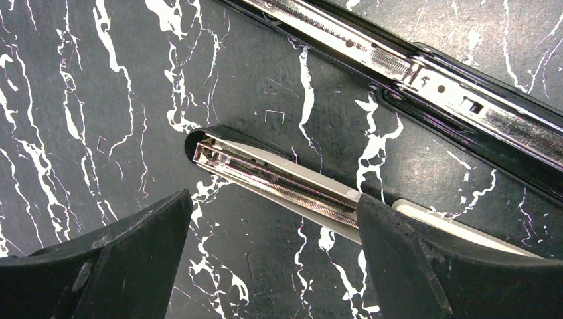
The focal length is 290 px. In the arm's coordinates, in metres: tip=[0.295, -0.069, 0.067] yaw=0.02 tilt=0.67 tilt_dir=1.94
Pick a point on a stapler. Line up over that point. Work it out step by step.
Stapler: at (279, 179)
Where the gripper would land: (288, 174)
Gap right in the picture ~ -0.006 m
Gap up in the picture ~ -0.004 m
Picture right, in the arm's axes = (cos(yaw), sin(yaw)) = (cos(0.02), sin(0.02)) = (1.000, 0.020)
Picture up, in the arm's axes = (-sin(yaw), cos(yaw)) = (-0.020, 1.000)
Move = gap right * picture right + gap up * picture up = -0.006 * (1.000, 0.020) + (-0.004) * (-0.020, 1.000) = (-0.006, -0.004) m
New position = tip + move = (0.295, -0.069) + (-0.006, -0.004) = (0.289, -0.073) m
Distance to move = sqrt((-0.006)**2 + (-0.004)**2) = 0.007 m
Lined up before moving (within 0.02 m)? 0.007 < 0.02, so yes
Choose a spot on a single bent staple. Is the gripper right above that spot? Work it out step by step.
Single bent staple: at (275, 111)
Where the gripper would land: (288, 174)
Gap right in the picture ~ -0.012 m
Gap up in the picture ~ 0.039 m
Picture right, in the arm's axes = (cos(yaw), sin(yaw)) = (cos(0.02), sin(0.02)) = (1.000, 0.020)
Picture up, in the arm's axes = (-sin(yaw), cos(yaw)) = (-0.020, 1.000)
Move = gap right * picture right + gap up * picture up = -0.012 * (1.000, 0.020) + 0.039 * (-0.020, 1.000) = (-0.013, 0.039) m
New position = tip + move = (0.295, -0.069) + (-0.013, 0.039) = (0.282, -0.030) m
Distance to move = sqrt((-0.013)**2 + 0.039**2) = 0.041 m
Lined up (within 0.02 m)? 0.041 >= 0.02, so no
